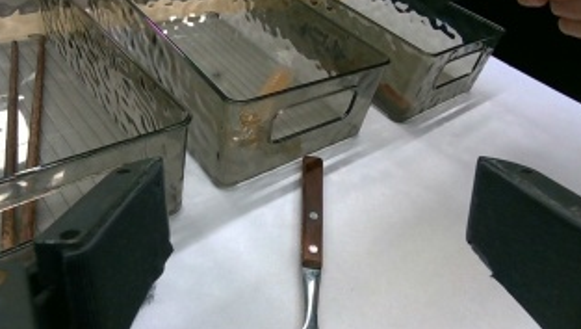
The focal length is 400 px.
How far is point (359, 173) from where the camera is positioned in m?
0.33

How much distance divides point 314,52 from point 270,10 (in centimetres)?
7.5

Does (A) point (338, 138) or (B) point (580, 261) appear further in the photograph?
(A) point (338, 138)

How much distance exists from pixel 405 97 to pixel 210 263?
23.9cm

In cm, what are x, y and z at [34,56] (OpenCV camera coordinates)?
(-22.8, -9.6, 35.1)

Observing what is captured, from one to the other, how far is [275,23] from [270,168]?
7.15 inches

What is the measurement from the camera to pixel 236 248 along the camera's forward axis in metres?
0.25

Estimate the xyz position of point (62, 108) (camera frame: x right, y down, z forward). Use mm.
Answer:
(-177, -43, 308)

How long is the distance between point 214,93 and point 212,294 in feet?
0.38

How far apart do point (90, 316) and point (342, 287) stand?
0.20m

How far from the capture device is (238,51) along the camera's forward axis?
1.416 ft

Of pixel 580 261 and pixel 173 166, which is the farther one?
pixel 173 166

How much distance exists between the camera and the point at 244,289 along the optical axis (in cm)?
23.5

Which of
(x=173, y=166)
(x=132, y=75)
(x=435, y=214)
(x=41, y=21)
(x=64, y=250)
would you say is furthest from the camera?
(x=41, y=21)

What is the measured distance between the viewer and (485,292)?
0.879 feet

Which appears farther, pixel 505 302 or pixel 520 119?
pixel 520 119

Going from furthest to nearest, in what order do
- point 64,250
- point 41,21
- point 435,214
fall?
point 41,21 > point 435,214 > point 64,250

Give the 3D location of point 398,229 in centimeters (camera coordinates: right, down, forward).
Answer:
(7.8, 4.7, 29.3)

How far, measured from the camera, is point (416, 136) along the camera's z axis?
385mm

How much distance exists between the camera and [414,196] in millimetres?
322

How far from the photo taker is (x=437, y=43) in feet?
1.60

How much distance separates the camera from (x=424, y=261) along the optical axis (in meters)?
0.28

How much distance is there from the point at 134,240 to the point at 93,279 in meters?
0.01
